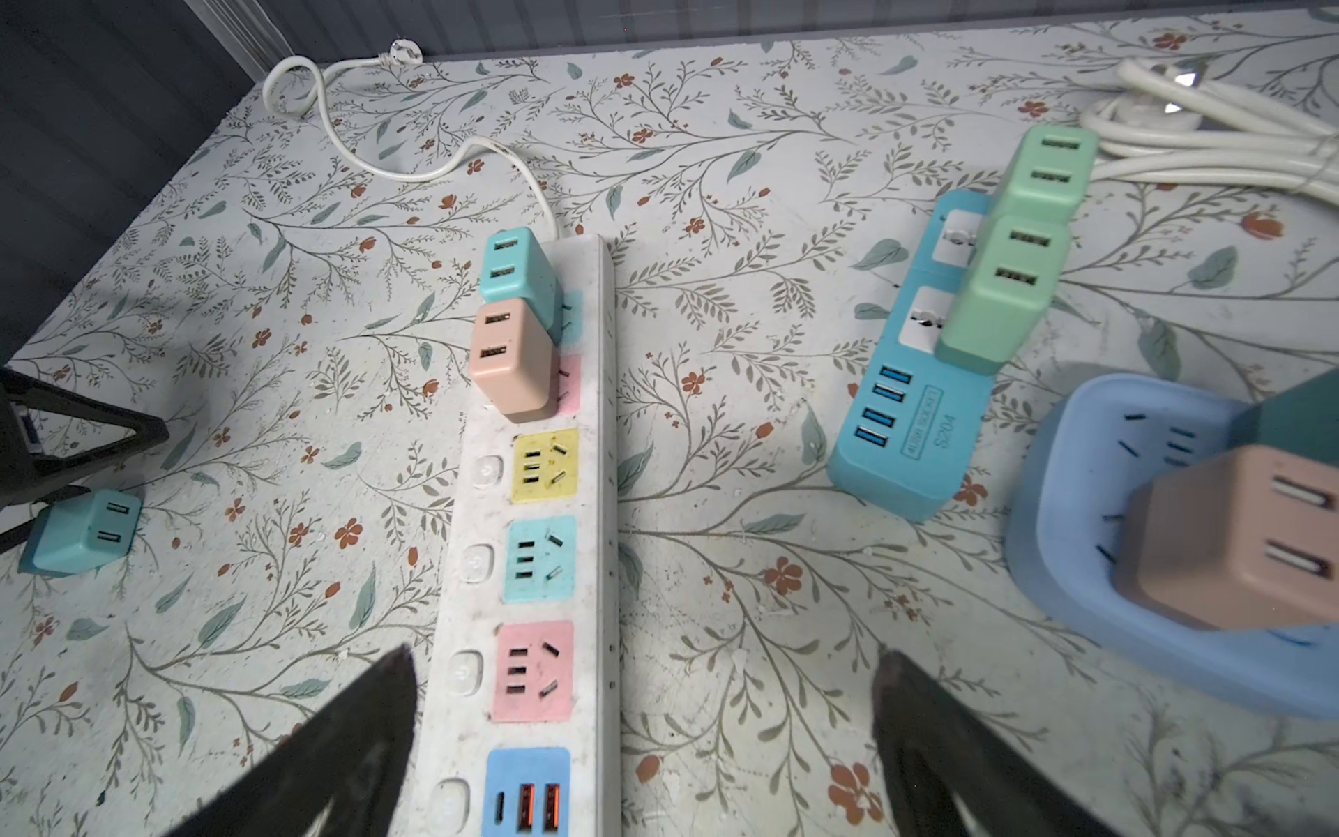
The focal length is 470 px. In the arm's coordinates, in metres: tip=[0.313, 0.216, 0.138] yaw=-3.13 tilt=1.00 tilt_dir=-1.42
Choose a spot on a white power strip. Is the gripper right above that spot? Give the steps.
White power strip: pixel (467, 797)
Where the gripper would land: (703, 685)
Error right in the image ≈ -0.089 m
Error up in the image ≈ -0.034 m
Image right, in the arm's axes = (cos(yaw), sin(yaw)) = (cos(-3.13), sin(-3.13)) = (-1.000, -0.012)
Image up, in the arm's axes = (-sin(yaw), cos(yaw)) = (0.012, -1.000)
Move = error right × image right + error up × image up = -0.089 × (-1.000, -0.012) + (-0.034) × (0.012, -1.000) = (0.089, 0.035) m
Goal = tip + move = (0.313, 0.216) + (0.089, 0.035) = (0.402, 0.251) m
Length of the move = √(0.089² + 0.035²) = 0.096 m
Lined up (within 0.02 m)? 0.096 ≥ 0.02, so no
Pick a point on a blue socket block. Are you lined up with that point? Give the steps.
Blue socket block: pixel (527, 789)
Where the gripper would land: (703, 685)
Error right in the image ≈ -0.065 m
Error up in the image ≈ -0.031 m
Image right, in the arm's axes = (cos(yaw), sin(yaw)) = (cos(-3.13), sin(-3.13)) = (-1.000, -0.012)
Image up, in the arm's axes = (-sin(yaw), cos(yaw)) = (0.012, -1.000)
Move = error right × image right + error up × image up = -0.065 × (-1.000, -0.012) + (-0.031) × (0.012, -1.000) = (0.065, 0.032) m
Goal = tip + move = (0.313, 0.216) + (0.065, 0.032) = (0.378, 0.248) m
Length of the move = √(0.065² + 0.032²) = 0.072 m
Lined up (within 0.02 m)? 0.072 ≥ 0.02, so no
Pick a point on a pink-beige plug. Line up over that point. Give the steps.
Pink-beige plug: pixel (513, 356)
Where the gripper would land: (703, 685)
Error right in the image ≈ -0.067 m
Error up in the image ≈ 0.119 m
Image right, in the arm's axes = (cos(yaw), sin(yaw)) = (cos(-3.13), sin(-3.13)) = (-1.000, -0.012)
Image up, in the arm's axes = (-sin(yaw), cos(yaw)) = (0.012, -1.000)
Move = error right × image right + error up × image up = -0.067 × (-1.000, -0.012) + 0.119 × (0.012, -1.000) = (0.068, -0.118) m
Goal = tip + move = (0.313, 0.216) + (0.068, -0.118) = (0.381, 0.098) m
Length of the move = √(0.068² + (-0.118)²) = 0.136 m
Already lined up (within 0.02 m)? 0.136 ≥ 0.02, so no
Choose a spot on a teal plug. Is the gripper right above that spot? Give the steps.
Teal plug: pixel (518, 271)
Where the gripper would land: (703, 685)
Error right in the image ≈ -0.068 m
Error up in the image ≈ 0.163 m
Image right, in the arm's axes = (cos(yaw), sin(yaw)) = (cos(-3.13), sin(-3.13)) = (-1.000, -0.012)
Image up, in the arm's axes = (-sin(yaw), cos(yaw)) = (0.012, -1.000)
Move = error right × image right + error up × image up = -0.068 × (-1.000, -0.012) + 0.163 × (0.012, -1.000) = (0.070, -0.162) m
Goal = tip + move = (0.313, 0.216) + (0.070, -0.162) = (0.383, 0.054) m
Length of the move = √(0.070² + (-0.162)²) = 0.176 m
Lined up (within 0.02 m)? 0.176 ≥ 0.02, so no
